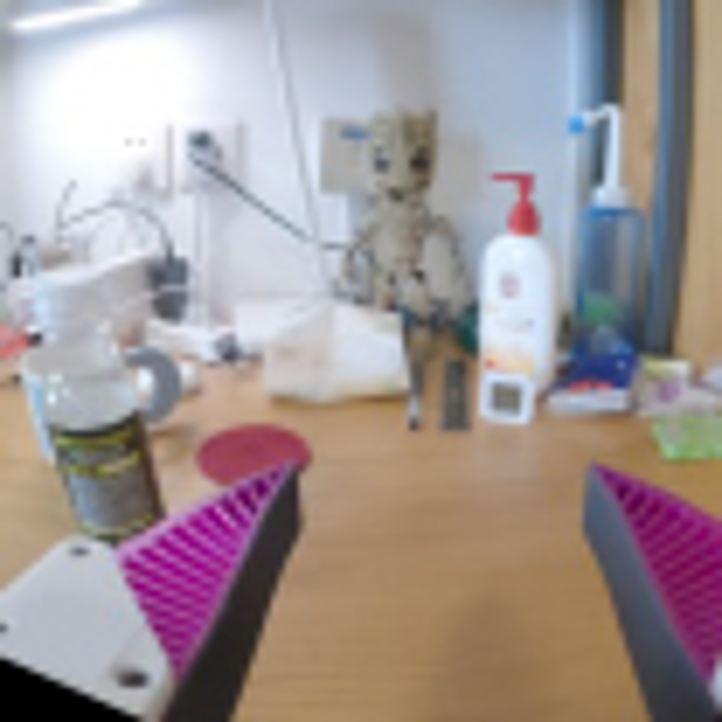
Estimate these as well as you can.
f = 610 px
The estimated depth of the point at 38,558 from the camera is 335mm.
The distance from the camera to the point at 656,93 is 520mm.
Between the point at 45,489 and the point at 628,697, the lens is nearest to the point at 628,697.
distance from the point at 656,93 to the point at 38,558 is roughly 674mm
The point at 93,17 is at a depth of 618mm.
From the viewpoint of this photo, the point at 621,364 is 528mm away.
